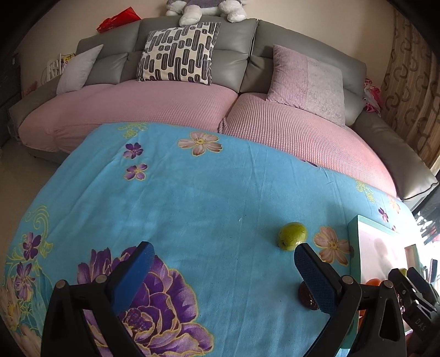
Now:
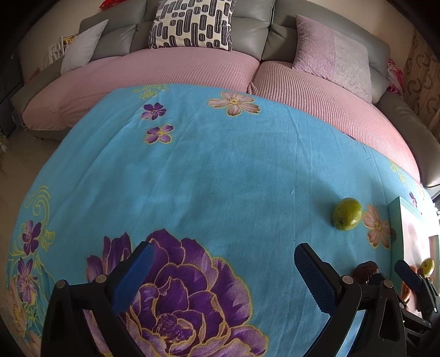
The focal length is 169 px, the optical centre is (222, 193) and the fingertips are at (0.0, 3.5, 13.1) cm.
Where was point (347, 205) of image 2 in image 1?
[288, 229]
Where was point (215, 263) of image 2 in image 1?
[171, 273]
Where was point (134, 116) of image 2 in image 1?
[118, 154]
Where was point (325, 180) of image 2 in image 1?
[274, 208]
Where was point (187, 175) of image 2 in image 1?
[155, 206]
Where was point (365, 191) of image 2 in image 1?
[320, 214]
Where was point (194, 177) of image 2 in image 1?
[159, 208]
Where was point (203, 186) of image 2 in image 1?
[165, 215]
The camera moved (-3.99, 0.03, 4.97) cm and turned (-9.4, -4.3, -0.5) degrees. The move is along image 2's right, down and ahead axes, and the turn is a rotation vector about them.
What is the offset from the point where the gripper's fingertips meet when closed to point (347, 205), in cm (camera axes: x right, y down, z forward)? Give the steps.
Same point in image 1: (288, 229)
Lens distortion: too large to triangulate
Depth ~ 15.3 cm
Right of the camera ~ 14.0 cm
Down from the camera ~ 1.3 cm
Offset = (right, down, depth) - fingertips = (14.0, 1.3, 15.3) - (0.0, 3.5, 13.1) = (14.0, -2.2, 2.2) cm
Is that point where the fingertips would close? no
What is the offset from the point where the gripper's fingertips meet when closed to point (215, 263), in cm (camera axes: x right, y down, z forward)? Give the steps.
Same point in image 1: (171, 273)
Lens distortion: too large to triangulate
Depth ~ 13.6 cm
Right of the camera ~ -0.6 cm
Down from the camera ~ 6.0 cm
Offset = (right, down, depth) - fingertips = (-0.6, 6.0, 13.6) - (0.0, 3.5, 13.1) = (-0.6, 2.5, 0.5) cm
Is that point where the fingertips would close? no
